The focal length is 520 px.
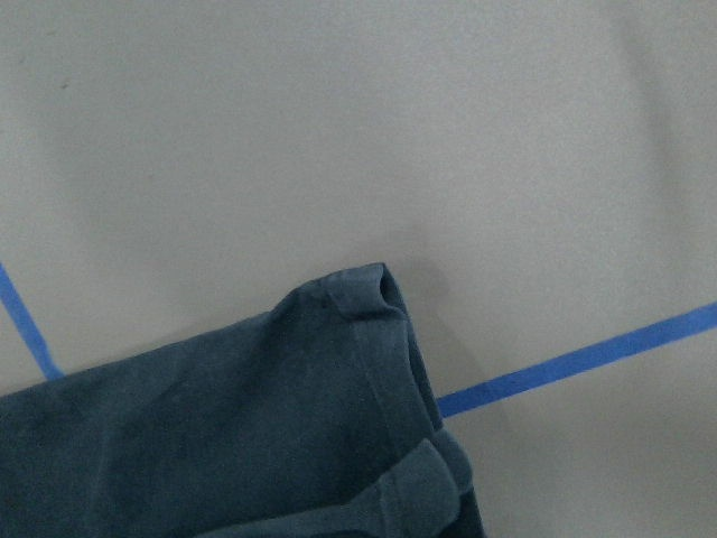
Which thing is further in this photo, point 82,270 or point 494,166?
point 82,270

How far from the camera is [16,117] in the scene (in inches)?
8.54

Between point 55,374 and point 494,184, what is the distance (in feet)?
0.69

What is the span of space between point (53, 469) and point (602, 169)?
273 mm

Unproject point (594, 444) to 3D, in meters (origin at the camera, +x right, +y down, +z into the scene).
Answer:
(0.097, 0.073, 0.215)

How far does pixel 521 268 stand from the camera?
8.02 inches

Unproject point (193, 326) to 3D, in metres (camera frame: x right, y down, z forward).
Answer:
(-0.072, 0.026, 0.225)

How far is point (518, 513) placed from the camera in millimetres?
225

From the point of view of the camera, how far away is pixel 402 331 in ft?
0.67

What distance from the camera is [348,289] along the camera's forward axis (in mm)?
204

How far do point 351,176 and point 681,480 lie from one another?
0.18 meters

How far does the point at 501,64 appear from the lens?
19.0cm

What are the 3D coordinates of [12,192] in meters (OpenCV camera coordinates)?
(-0.150, -0.033, 0.224)

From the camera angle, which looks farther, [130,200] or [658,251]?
[130,200]

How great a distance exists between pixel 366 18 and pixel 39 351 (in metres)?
0.20

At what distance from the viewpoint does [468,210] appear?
20.2 cm

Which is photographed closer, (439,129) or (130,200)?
(439,129)

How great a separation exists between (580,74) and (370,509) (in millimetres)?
189

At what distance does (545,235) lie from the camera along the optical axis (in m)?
0.20

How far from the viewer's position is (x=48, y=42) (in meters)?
0.21

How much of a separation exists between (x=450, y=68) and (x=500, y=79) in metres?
0.02
